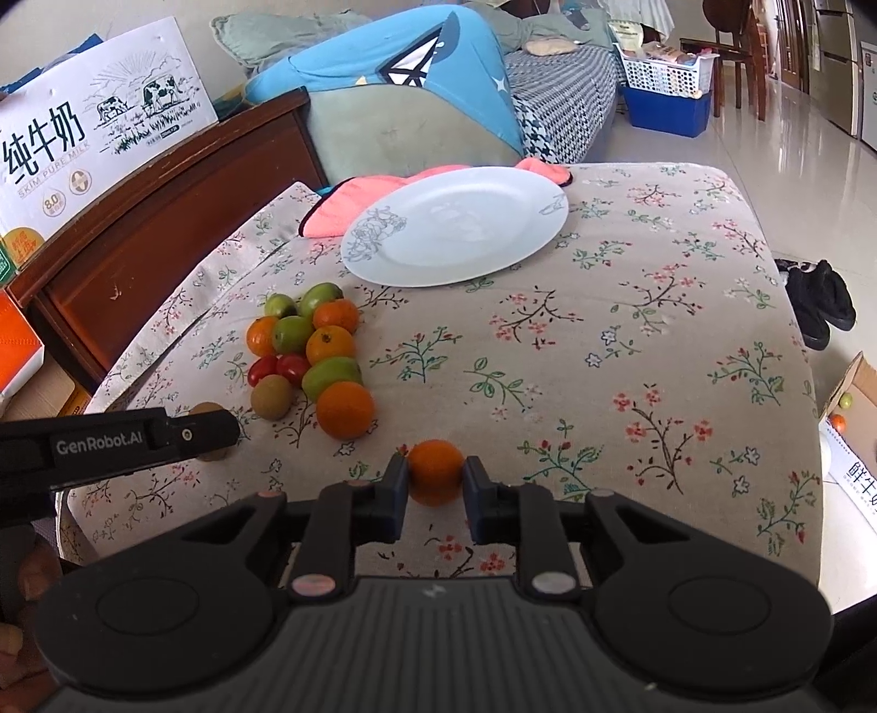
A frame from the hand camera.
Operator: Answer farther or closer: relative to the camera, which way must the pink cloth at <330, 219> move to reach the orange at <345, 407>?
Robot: Closer.
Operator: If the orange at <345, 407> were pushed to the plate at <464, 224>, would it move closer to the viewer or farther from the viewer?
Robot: Farther.
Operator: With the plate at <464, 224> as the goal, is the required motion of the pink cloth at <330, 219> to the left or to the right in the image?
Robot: Right.
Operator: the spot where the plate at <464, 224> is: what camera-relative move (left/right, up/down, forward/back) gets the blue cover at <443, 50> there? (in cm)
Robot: 1.6 centimeters right; 26.0 centimeters down; 3.9 centimeters back.
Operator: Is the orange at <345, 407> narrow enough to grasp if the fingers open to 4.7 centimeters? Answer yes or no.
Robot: Yes.
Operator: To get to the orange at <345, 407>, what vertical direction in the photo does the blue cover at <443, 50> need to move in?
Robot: Down.
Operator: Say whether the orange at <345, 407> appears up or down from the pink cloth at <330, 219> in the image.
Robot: Down.
